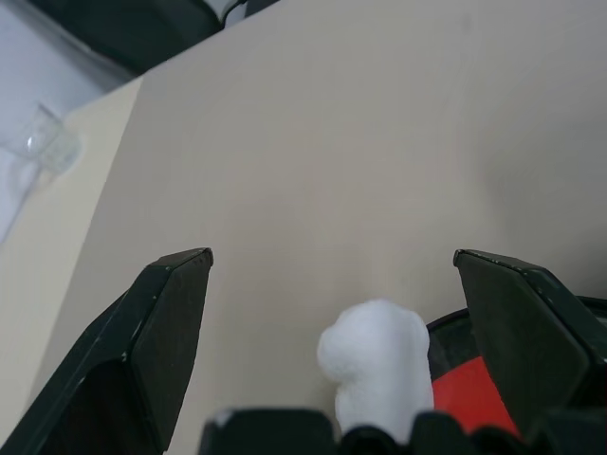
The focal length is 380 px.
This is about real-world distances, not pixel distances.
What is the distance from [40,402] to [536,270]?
91 millimetres

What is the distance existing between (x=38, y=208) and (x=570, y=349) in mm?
618

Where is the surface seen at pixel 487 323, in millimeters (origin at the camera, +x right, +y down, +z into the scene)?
(43, 22, 87)

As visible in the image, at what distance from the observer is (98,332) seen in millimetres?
61

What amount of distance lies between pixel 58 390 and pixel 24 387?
0.366 m

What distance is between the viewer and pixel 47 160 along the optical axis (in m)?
0.532

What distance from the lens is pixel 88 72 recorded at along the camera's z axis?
2.438 ft

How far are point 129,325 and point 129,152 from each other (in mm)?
473

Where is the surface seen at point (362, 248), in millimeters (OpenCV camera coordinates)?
(38, 13, 244)

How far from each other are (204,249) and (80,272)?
358 millimetres

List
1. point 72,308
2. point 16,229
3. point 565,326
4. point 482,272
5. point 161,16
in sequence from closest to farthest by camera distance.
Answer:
point 565,326
point 482,272
point 72,308
point 16,229
point 161,16

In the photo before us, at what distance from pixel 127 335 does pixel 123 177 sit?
440 millimetres

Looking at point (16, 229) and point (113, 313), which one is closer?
point (113, 313)

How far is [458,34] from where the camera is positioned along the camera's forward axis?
30.5cm

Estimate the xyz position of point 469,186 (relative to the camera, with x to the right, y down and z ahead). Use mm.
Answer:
(104, -27, 233)

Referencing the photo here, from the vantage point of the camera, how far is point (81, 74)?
73.3 cm

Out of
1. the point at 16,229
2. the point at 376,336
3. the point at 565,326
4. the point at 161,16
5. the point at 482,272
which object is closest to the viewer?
the point at 565,326

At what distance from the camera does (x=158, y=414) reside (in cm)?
6.5

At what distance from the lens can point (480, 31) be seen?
29.5cm

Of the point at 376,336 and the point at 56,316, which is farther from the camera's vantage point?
the point at 56,316

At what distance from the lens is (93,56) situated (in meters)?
0.748

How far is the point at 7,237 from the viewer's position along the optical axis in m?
0.514

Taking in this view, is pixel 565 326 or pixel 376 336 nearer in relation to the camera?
pixel 565 326
